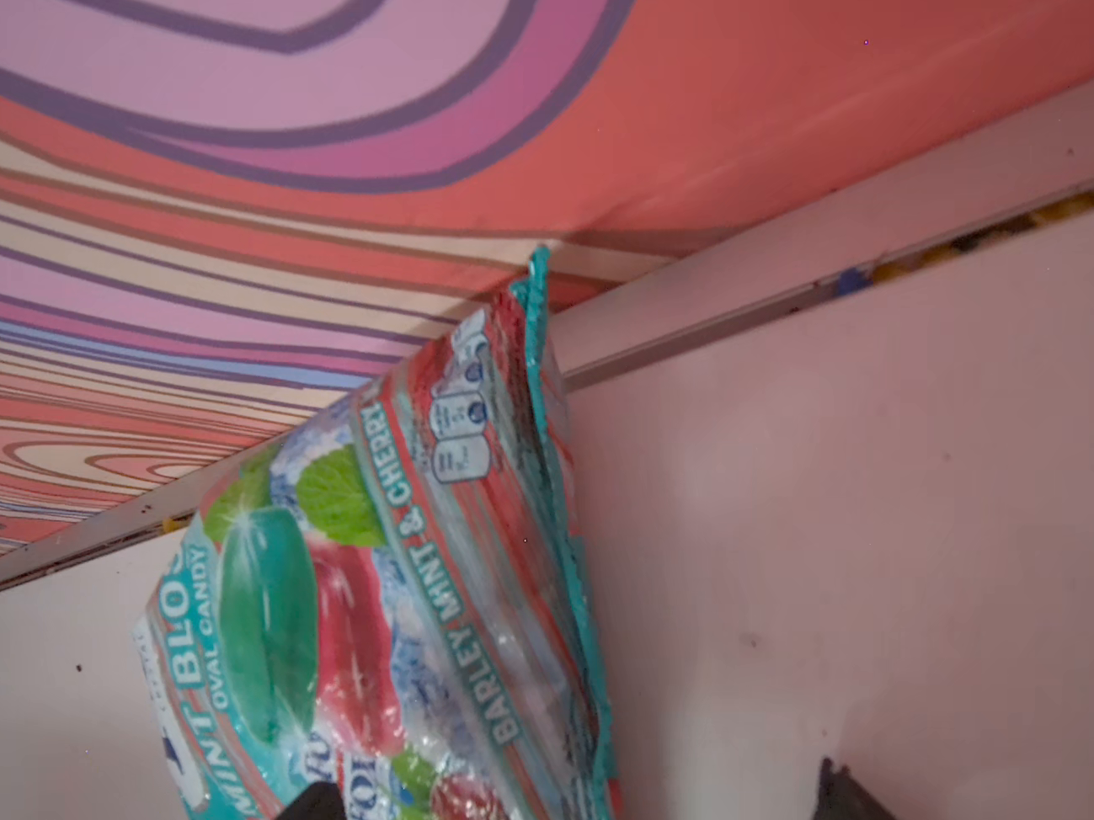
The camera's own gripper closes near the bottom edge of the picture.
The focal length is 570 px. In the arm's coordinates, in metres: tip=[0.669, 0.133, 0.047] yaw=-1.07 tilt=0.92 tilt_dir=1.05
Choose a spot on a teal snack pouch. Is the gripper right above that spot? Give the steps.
Teal snack pouch: at (365, 639)
Where the gripper would land: (608, 796)
Offset right in the image ≈ -0.043 m
Offset up in the image ≈ 0.027 m
Image right, in the arm's axes = (cos(yaw), sin(yaw)) = (cos(-1.07), sin(-1.07)) = (0.480, -0.877)
Image up, in the arm's axes = (-sin(yaw), cos(yaw)) = (0.877, 0.480)
Move = offset right * image right + offset up * image up = -0.043 * (0.480, -0.877) + 0.027 * (0.877, 0.480) = (0.003, 0.051) m
New position = tip + move = (0.669, 0.133) + (0.003, 0.051) = (0.672, 0.184) m
Length of the move = sqrt(0.003^2 + 0.051^2) = 0.051 m
Lined up (within 0.02 m)? 0.051 >= 0.02, so no
